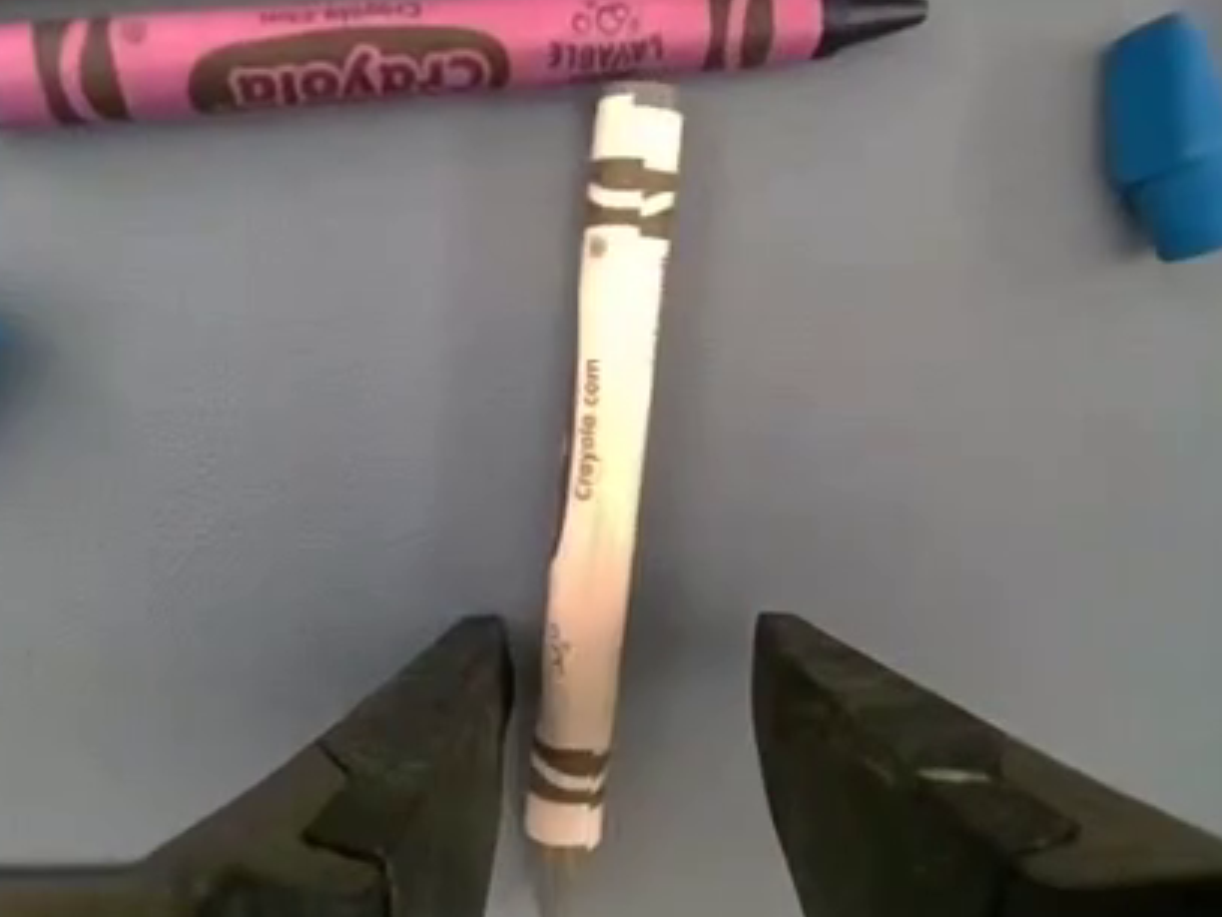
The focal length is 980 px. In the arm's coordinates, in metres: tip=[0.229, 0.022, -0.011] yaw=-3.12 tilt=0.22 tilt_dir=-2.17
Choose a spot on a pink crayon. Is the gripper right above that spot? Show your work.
Pink crayon: pixel (411, 49)
Where the gripper would land: (622, 678)
Error right in the image: about -0.022 m
Error up in the image: about 0.062 m
Image right, in the arm's axes = (cos(yaw), sin(yaw)) = (cos(-3.12), sin(-3.12)) = (-1.000, -0.022)
Image up, in the arm's axes = (-sin(yaw), cos(yaw)) = (0.022, -1.000)
Move = error right * image right + error up * image up = -0.022 * (-1.000, -0.022) + 0.062 * (0.022, -1.000) = (0.023, -0.062) m
Target = tip + move = (0.229, 0.022) + (0.023, -0.062) = (0.252, -0.040) m
Length of the move = sqrt(0.023^2 + (-0.062)^2) = 0.066 m
Lined up (within 0.02 m)? 0.066 >= 0.02, so no
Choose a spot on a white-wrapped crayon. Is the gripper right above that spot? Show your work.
White-wrapped crayon: pixel (591, 454)
Where the gripper would land: (622, 678)
Error right in the image: about -0.004 m
Error up in the image: about 0.026 m
Image right, in the arm's axes = (cos(yaw), sin(yaw)) = (cos(-3.12), sin(-3.12)) = (-1.000, -0.022)
Image up, in the arm's axes = (-sin(yaw), cos(yaw)) = (0.022, -1.000)
Move = error right * image right + error up * image up = -0.004 * (-1.000, -0.022) + 0.026 * (0.022, -1.000) = (0.005, -0.026) m
Target = tip + move = (0.229, 0.022) + (0.005, -0.026) = (0.234, -0.004) m
Length of the move = sqrt(0.005^2 + (-0.026)^2) = 0.026 m
Lined up (within 0.02 m)? 0.026 >= 0.02, so no
